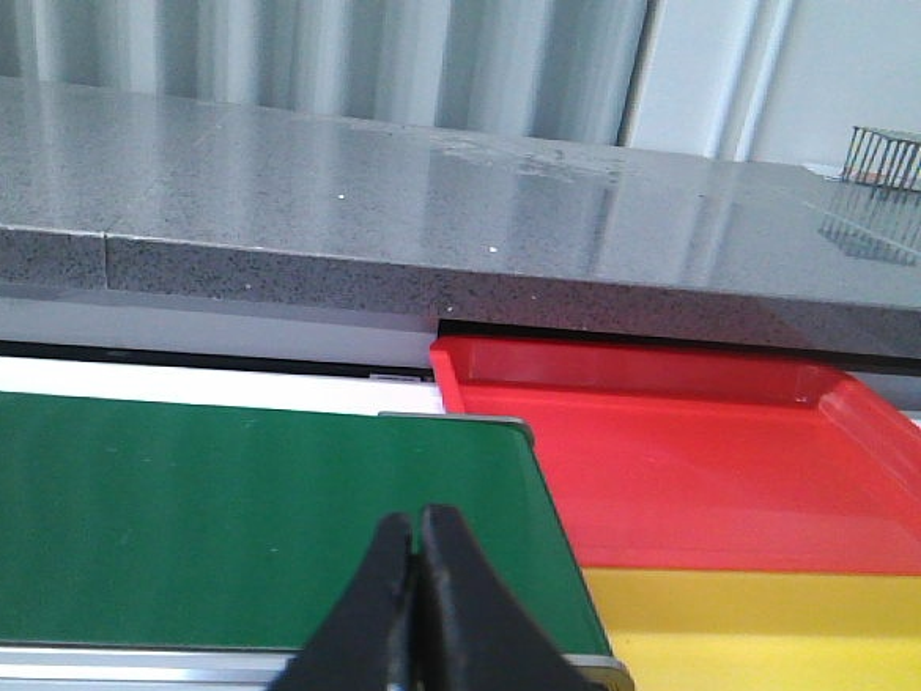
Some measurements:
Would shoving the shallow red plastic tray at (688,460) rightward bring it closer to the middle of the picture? no
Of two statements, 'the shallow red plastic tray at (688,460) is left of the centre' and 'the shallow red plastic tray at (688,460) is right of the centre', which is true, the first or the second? the second
